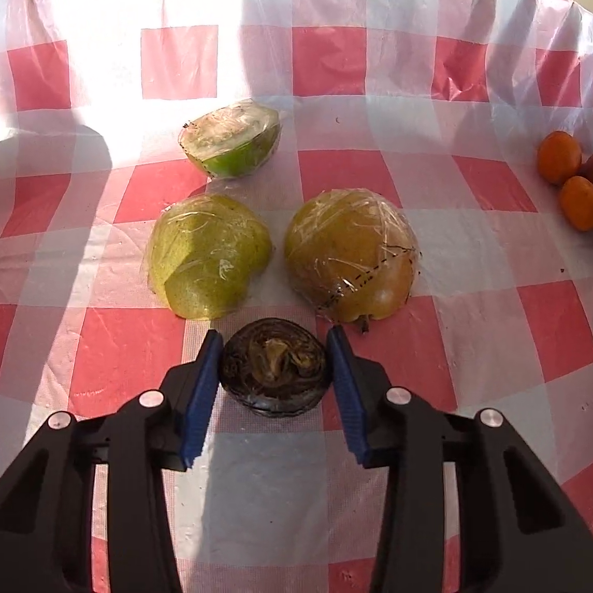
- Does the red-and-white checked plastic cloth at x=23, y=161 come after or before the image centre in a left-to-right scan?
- before
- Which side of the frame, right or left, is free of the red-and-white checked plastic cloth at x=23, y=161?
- right
